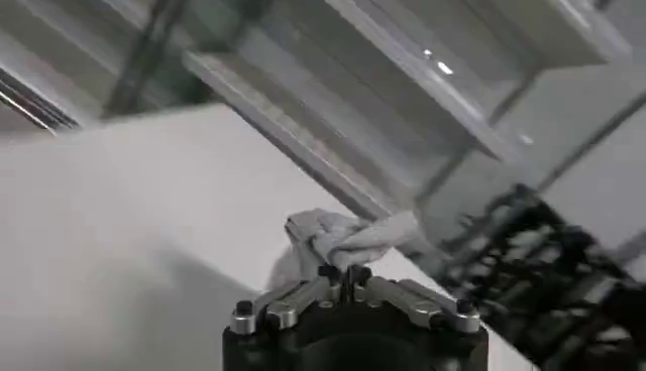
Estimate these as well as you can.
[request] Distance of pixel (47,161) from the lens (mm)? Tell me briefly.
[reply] Roughly 271 mm.
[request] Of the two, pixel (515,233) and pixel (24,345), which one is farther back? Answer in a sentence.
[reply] I'd go with pixel (515,233).
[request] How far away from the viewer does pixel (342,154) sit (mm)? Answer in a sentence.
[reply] I'd say 1175 mm.
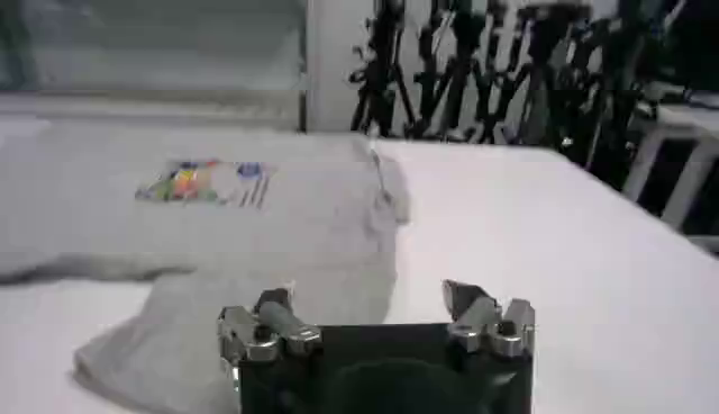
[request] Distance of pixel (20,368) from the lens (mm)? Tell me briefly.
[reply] Roughly 257 mm.
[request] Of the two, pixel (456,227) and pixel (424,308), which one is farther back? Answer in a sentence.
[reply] I'd go with pixel (456,227).
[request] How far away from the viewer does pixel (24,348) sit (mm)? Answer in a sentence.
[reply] I'd say 271 mm.
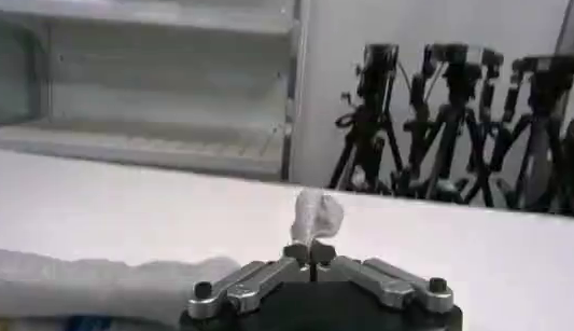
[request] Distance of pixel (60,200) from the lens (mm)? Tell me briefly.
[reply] Roughly 476 mm.
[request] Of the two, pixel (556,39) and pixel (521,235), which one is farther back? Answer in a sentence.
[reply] I'd go with pixel (556,39).
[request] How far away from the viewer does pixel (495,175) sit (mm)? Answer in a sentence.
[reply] I'd say 1261 mm.
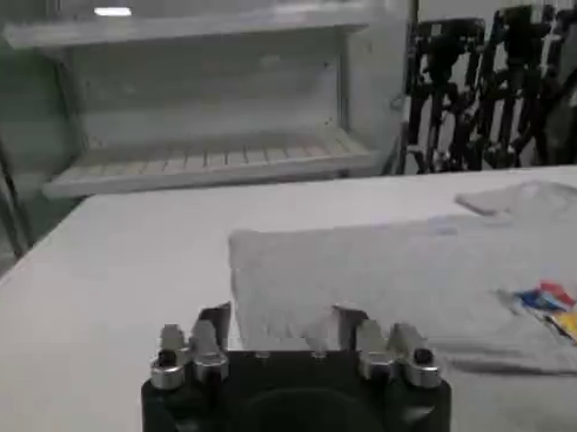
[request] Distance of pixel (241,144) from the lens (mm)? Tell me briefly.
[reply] Roughly 1260 mm.
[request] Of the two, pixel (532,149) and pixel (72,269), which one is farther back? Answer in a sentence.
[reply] I'd go with pixel (532,149).
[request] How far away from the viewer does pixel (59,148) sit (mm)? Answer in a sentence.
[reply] I'd say 1132 mm.
